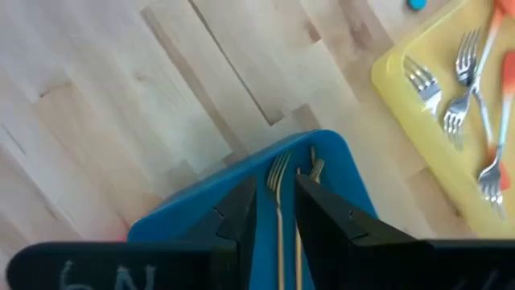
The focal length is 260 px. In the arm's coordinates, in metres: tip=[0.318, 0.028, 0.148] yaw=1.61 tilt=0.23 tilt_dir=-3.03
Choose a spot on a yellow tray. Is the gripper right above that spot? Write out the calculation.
Yellow tray: pixel (431, 44)
Going straight down, the gripper lands at: (270, 147)
Gap right in the picture ≈ 0.158 m
Gap up in the picture ≈ 0.098 m
Picture right, in the arm's axes = (cos(yaw), sin(yaw)) = (cos(1.61), sin(1.61)) = (-0.039, 0.999)
Picture up, in the arm's axes = (-sin(yaw), cos(yaw)) = (-0.999, -0.039)
Move = gap right * picture right + gap up * picture up = 0.158 * (-0.039, 0.999) + 0.098 * (-0.999, -0.039) = (-0.104, 0.154) m
Goal = tip + move = (0.318, 0.028) + (-0.104, 0.154) = (0.214, 0.182) m
Length of the move = sqrt((-0.104)^2 + 0.154^2) = 0.186 m
Lined up (within 0.02 m)? 0.186 >= 0.02, so no
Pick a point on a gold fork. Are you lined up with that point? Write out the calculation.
Gold fork: pixel (279, 165)
Going straight down, the gripper lands at: (270, 147)
Gap right in the picture ≈ 0.010 m
Gap up in the picture ≈ -0.021 m
Picture right, in the arm's axes = (cos(yaw), sin(yaw)) = (cos(1.61), sin(1.61)) = (-0.039, 0.999)
Picture up, in the arm's axes = (-sin(yaw), cos(yaw)) = (-0.999, -0.039)
Move = gap right * picture right + gap up * picture up = 0.010 * (-0.039, 0.999) + (-0.021) * (-0.999, -0.039) = (0.021, 0.011) m
Goal = tip + move = (0.318, 0.028) + (0.021, 0.011) = (0.339, 0.039) m
Length of the move = sqrt(0.021^2 + 0.011^2) = 0.024 m
Lined up (within 0.02 m)? 0.024 >= 0.02, so no
